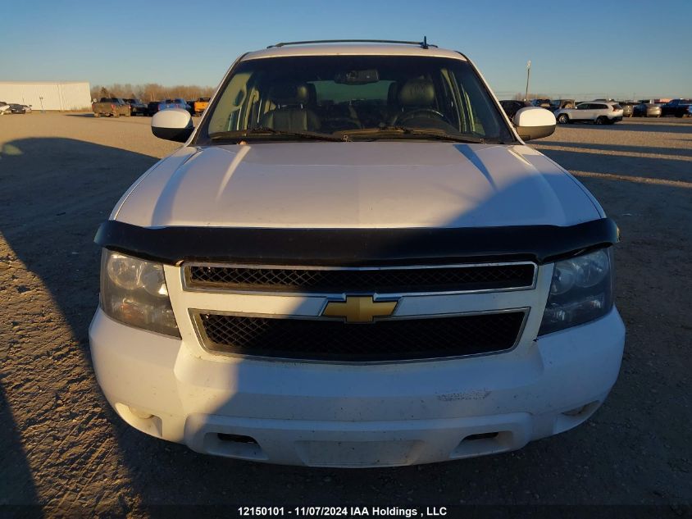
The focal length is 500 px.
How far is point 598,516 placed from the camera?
6.52ft

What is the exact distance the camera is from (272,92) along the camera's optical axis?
3.38 meters

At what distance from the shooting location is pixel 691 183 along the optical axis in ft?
30.0

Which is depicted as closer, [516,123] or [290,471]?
[290,471]

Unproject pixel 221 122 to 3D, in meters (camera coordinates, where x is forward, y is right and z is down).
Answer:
(3.15, -0.79, -0.87)

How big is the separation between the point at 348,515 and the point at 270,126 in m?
2.25

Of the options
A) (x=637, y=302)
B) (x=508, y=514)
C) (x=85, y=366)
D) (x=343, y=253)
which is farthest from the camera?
(x=637, y=302)

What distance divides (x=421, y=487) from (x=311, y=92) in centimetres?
245

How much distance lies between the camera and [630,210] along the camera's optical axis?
7094mm

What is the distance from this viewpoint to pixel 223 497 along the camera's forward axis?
82.1 inches

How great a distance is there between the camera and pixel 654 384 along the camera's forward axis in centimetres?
289

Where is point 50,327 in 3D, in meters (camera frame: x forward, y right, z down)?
(3.55, -2.11, 0.48)

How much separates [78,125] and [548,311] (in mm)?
31628

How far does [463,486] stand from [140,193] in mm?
1852

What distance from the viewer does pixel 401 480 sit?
2.18 metres

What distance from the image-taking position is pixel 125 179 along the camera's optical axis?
31.7ft

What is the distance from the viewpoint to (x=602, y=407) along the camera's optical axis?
267 cm

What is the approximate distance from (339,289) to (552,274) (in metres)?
0.76

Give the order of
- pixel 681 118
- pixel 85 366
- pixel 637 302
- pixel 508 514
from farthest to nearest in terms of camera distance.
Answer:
pixel 681 118
pixel 637 302
pixel 85 366
pixel 508 514

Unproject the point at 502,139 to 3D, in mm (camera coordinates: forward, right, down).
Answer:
(2892, 907, -695)

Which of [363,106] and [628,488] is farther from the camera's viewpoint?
[363,106]

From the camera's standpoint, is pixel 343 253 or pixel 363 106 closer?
pixel 343 253

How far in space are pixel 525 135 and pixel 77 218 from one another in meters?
5.69
